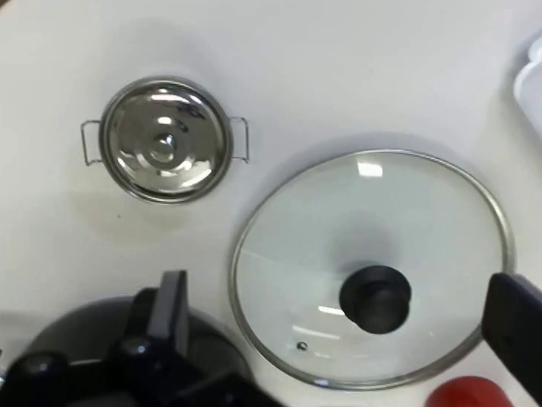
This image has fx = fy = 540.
**Find the distance between the surface at (72,271) and the camera. Measure in centimeters. Reply in plain English.**
48.3 cm from the camera.

**Which of these is closer to the viewer: the surface at (285,219) or the surface at (527,380)? Reply in plain English.**
the surface at (527,380)

**What's the distance to the surface at (380,115) from the camera position (centimeters)? Reply in plain English.**
43.2 cm, roughly.

**Tell me if the surface at (75,320) is nearer to the camera than 100 cm. Return a boolean.**
True

**Could you work out the distance between the surface at (75,320) and the surface at (527,380) (centimeters)? Reply in plain English.**
Looks like 41.5 cm.

**Please report the distance between the lens and the surface at (32,226). Measure in centimeters. Reply in plain English.**
The surface at (32,226) sits about 46.7 cm away.

